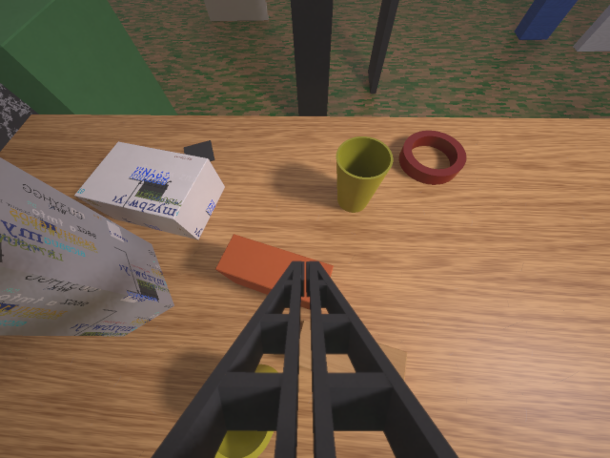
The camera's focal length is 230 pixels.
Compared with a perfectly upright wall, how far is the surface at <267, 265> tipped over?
90 degrees
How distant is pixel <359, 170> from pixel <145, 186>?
31.9 cm
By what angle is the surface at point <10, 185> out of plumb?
0 degrees
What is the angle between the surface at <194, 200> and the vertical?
0 degrees
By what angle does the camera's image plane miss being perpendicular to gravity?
26 degrees
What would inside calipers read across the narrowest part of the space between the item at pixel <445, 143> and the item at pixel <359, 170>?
8.4 cm
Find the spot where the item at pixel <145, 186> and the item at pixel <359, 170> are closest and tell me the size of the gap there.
19.3 cm
